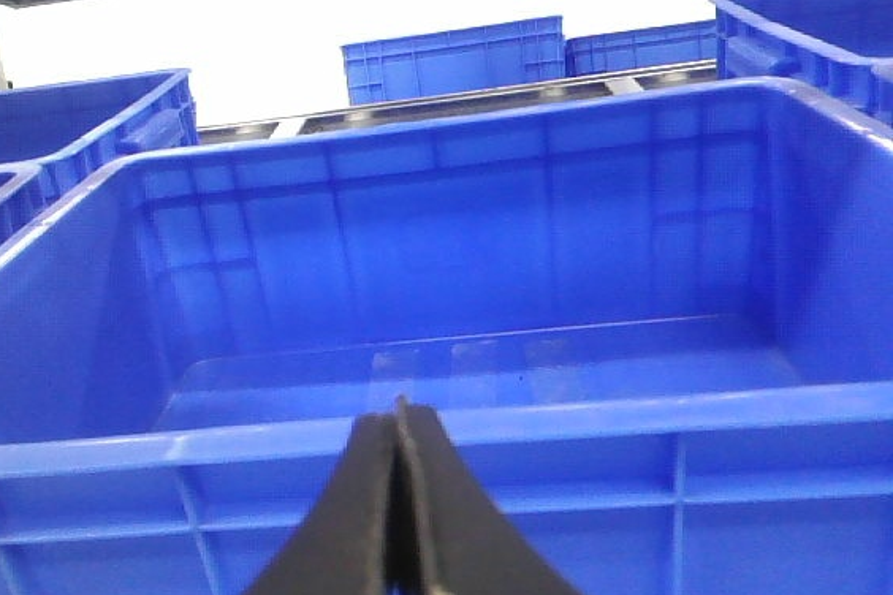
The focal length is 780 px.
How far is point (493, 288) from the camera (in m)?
0.54
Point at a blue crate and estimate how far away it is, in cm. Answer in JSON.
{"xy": [524, 51], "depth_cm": 151.9}
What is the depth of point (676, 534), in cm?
22.0
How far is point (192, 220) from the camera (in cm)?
53.2
